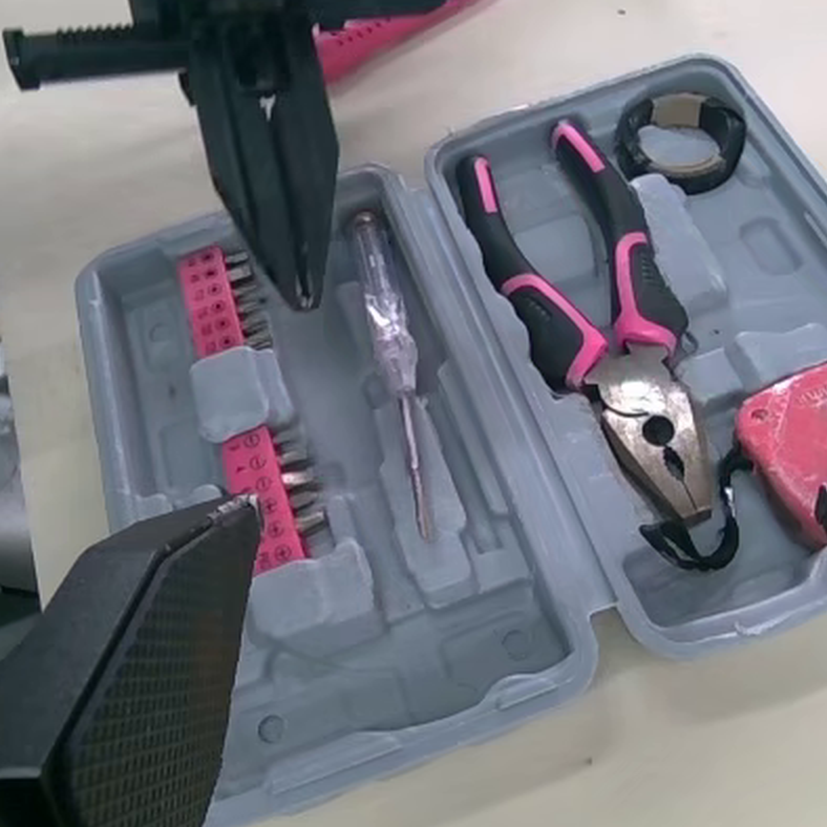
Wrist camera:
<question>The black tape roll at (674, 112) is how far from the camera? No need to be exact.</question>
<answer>29 cm.</answer>
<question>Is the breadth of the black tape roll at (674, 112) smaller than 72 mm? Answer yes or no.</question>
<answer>Yes.</answer>
